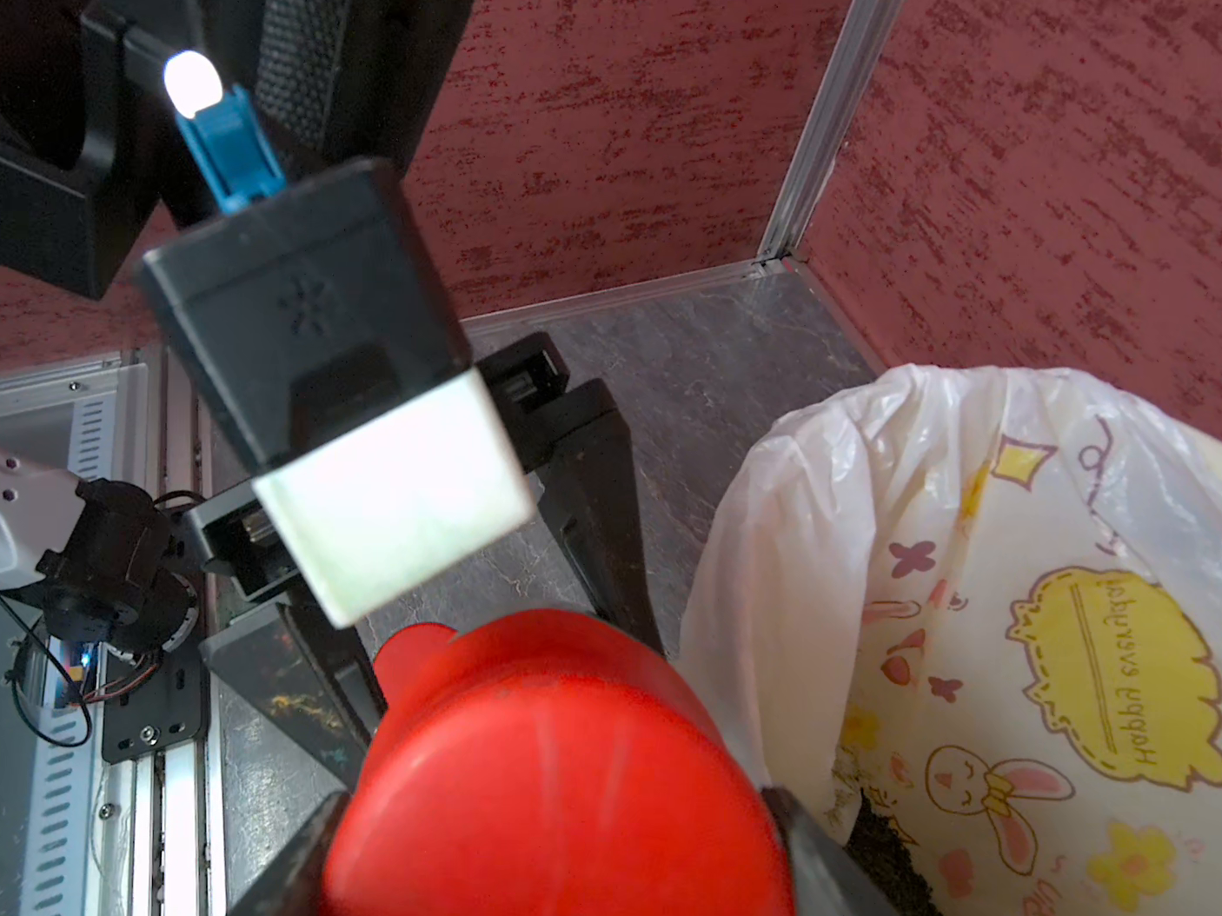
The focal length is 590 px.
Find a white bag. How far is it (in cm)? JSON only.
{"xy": [1006, 627], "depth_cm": 28.0}
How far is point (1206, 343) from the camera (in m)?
0.411
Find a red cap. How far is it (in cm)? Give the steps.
Pixel: (560, 866)
Endpoints: (342, 821), (770, 819)
Apparent size = √((770 − 342)² + (821 − 819)²) = 428 px
Actual size ≈ 5.5 cm
Distance from the camera = focal length × actual size / apparent size = 590 × 5.5 / 428 = 7.6 cm
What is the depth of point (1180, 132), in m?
0.398
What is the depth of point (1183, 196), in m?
0.405
